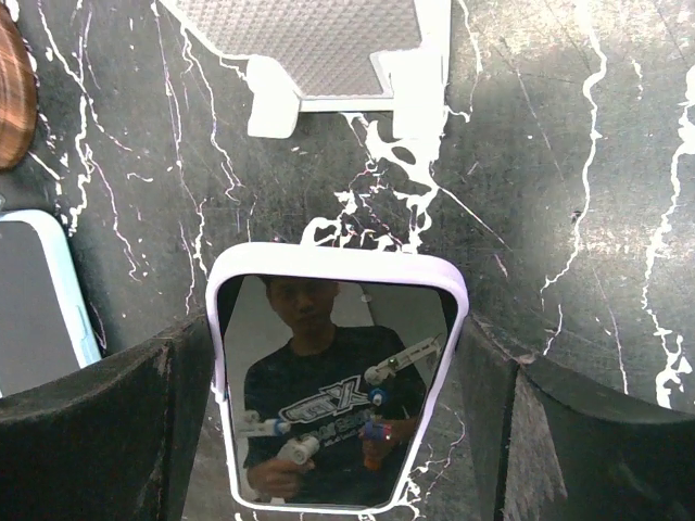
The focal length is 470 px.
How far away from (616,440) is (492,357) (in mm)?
50

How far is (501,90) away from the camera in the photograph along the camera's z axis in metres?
0.158

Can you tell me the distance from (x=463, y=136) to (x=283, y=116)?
0.208 ft

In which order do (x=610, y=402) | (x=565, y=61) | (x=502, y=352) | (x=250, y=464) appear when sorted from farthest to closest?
(x=250, y=464) > (x=565, y=61) > (x=502, y=352) > (x=610, y=402)

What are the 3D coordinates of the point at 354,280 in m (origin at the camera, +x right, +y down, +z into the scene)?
(0.002, 0.005, 0.128)

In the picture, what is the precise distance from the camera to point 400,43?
0.410ft

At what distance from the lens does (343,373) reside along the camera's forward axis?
0.151 metres

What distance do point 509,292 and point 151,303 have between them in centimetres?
16.8

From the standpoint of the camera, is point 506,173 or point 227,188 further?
point 227,188

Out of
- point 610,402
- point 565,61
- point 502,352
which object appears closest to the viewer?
point 610,402

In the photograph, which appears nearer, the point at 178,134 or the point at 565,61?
the point at 565,61

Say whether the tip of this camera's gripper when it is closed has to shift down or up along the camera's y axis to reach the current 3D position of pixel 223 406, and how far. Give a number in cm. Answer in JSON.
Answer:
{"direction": "down", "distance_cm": 3.2}

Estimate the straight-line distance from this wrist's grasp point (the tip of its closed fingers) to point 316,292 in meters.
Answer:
0.022

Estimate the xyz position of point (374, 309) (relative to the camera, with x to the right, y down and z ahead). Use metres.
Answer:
(0.008, 0.014, 0.134)

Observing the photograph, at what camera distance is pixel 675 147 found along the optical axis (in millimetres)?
148

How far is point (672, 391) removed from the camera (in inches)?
6.79

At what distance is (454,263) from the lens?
0.182 meters

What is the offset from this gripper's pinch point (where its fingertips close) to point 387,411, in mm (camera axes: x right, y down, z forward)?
(17, 33, 11)

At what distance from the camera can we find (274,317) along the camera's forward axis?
13.7 cm

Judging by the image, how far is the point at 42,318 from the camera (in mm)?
241

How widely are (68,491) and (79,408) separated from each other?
0.012m

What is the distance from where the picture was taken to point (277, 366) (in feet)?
0.491

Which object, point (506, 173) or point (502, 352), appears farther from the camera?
point (506, 173)

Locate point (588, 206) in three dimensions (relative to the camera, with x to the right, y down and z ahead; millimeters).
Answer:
(84, -19, 161)

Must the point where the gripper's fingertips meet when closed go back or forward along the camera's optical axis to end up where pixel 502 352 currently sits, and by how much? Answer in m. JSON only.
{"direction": "back", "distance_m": 0.046}

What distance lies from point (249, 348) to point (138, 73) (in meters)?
0.129

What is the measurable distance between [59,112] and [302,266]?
16.1 cm
